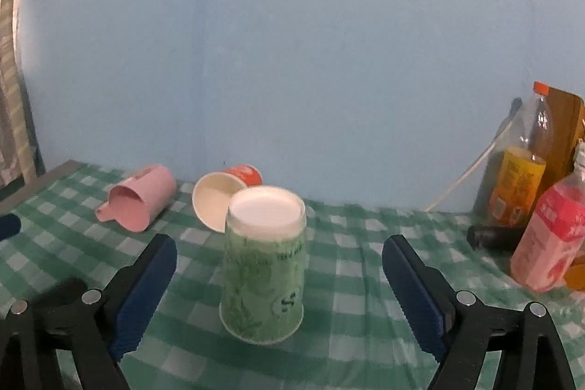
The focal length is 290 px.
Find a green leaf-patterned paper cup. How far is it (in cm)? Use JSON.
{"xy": [262, 270], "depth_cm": 19.6}
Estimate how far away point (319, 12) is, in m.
0.375
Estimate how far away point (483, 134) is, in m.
0.400
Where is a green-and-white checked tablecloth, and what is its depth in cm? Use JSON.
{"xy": [338, 353], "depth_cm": 21.6}
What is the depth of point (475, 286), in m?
0.280
